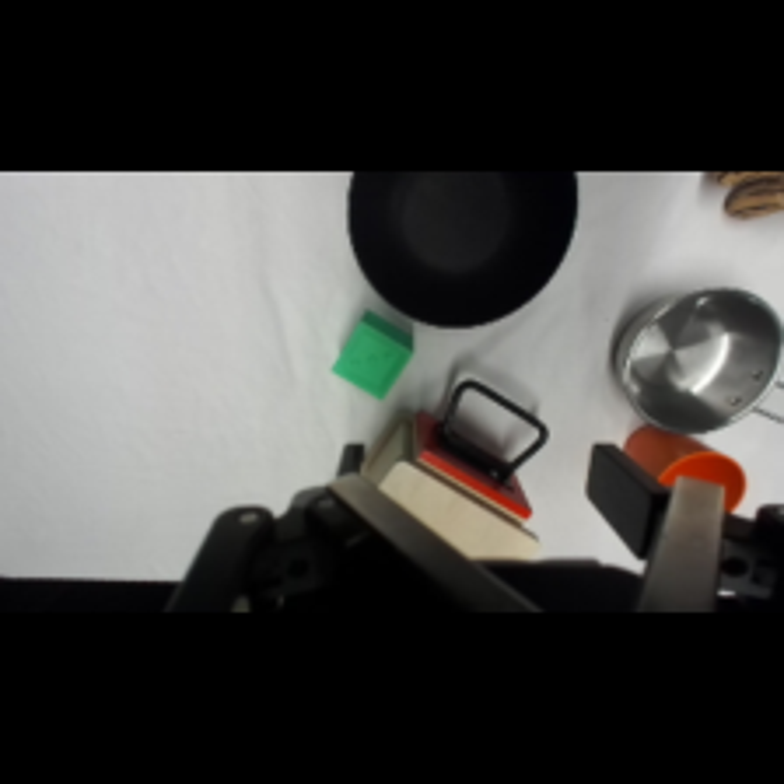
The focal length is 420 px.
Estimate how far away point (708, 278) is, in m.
0.402
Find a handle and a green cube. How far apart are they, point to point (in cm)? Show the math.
Handle: at (502, 470), depth ≈ 40.7 cm
Green cube: at (376, 355), depth ≈ 38.5 cm
Offset across the image ≈ 16.2 cm
Depth offset = 40.7 − 38.5 = 2.2 cm
Distance = √(offset across the image² + depth offset²) = √(16.2² + 2.2²) = 16.3 cm
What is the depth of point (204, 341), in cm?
43.7
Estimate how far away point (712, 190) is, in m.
0.377
